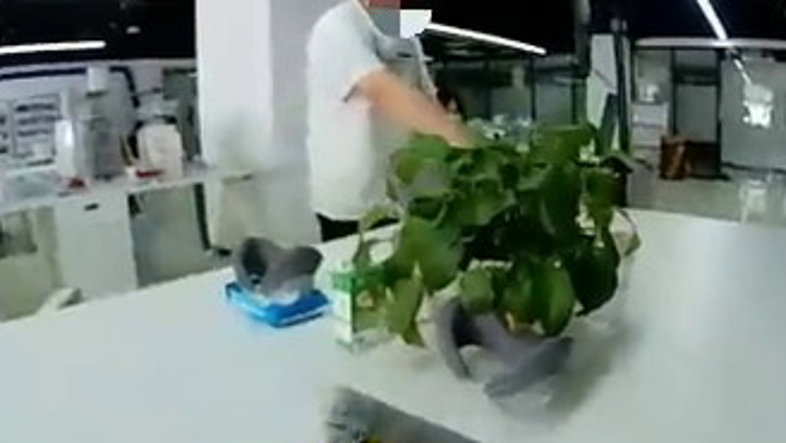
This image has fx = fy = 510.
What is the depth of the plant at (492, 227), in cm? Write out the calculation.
Physical size ≈ 20.2 cm
Opposite edges: (486, 141), (498, 313)
Apparent size = √((498 - 486)² + (313 - 141)²) = 172 px
Distance = focal length · physical size / apparent size = 510 · 20.2 / 172 = 59.9 cm
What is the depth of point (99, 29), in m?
5.815
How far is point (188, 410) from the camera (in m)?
0.523
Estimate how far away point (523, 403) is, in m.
0.521
